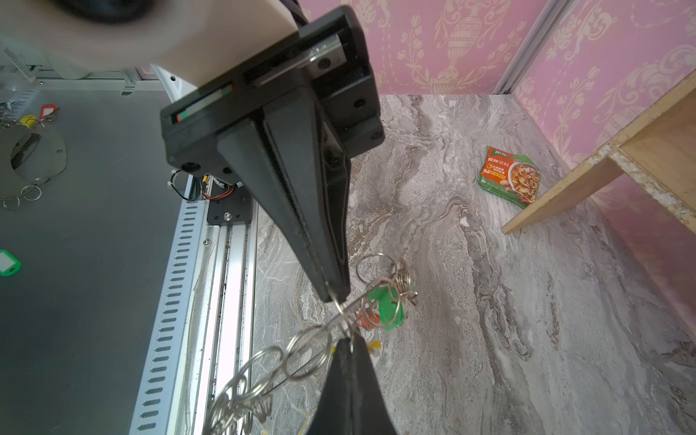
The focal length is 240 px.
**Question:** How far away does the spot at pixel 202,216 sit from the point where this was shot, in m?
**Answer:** 0.426 m

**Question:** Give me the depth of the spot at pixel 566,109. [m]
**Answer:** 0.613 m

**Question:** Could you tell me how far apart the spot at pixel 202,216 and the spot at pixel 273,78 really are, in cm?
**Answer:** 40.0 cm

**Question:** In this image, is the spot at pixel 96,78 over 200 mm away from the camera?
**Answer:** yes

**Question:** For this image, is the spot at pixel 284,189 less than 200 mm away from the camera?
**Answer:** yes

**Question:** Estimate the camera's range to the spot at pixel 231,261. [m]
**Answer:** 0.393 m

